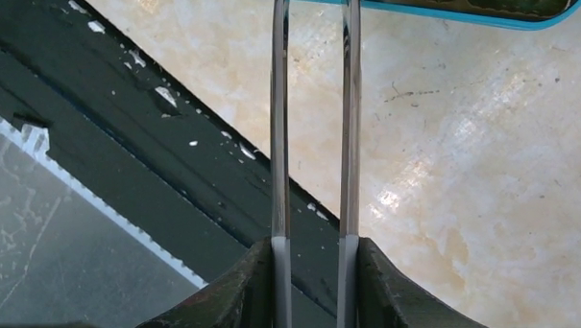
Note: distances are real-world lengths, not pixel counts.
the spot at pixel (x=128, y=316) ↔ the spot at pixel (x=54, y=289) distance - 7.4 cm
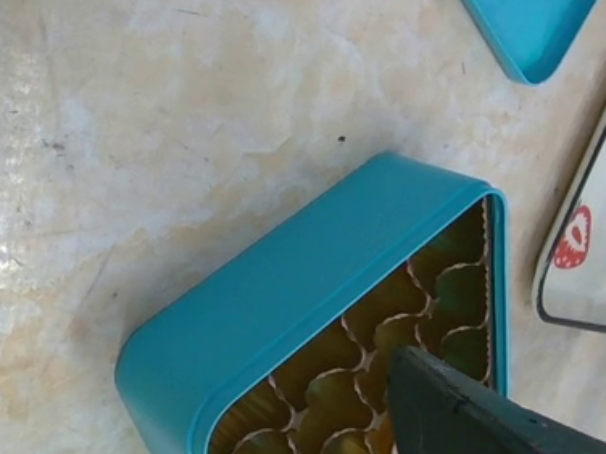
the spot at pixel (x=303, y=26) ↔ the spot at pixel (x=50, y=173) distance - 12.2 cm
